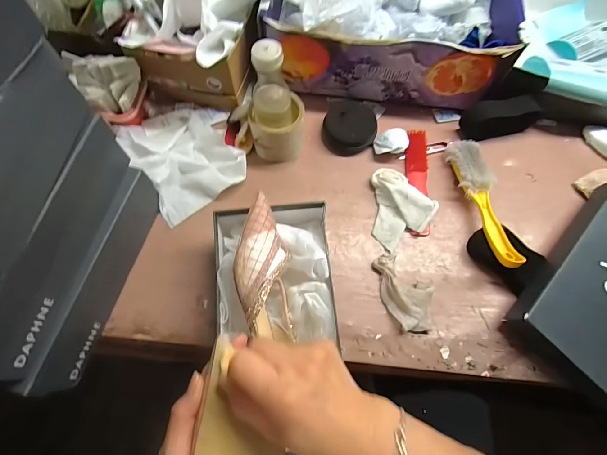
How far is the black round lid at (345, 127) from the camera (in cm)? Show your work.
Opposite edges: (347, 99), (347, 156)
Actual span ~ 10.1 cm
Span in pixels = 156 - 99 = 57 px
Focal length ~ 340 px
Depth = focal length * actual span / span in pixels = 340 * 10.1 / 57 = 60.2 cm
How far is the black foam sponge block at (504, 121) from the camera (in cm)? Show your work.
Opposite edges: (459, 125), (541, 108)
Actual span ~ 14.5 cm
Span in pixels = sqrt((541 - 459)**2 + (125 - 108)**2) = 84 px
Depth = focal length * actual span / span in pixels = 340 * 14.5 / 84 = 58.7 cm
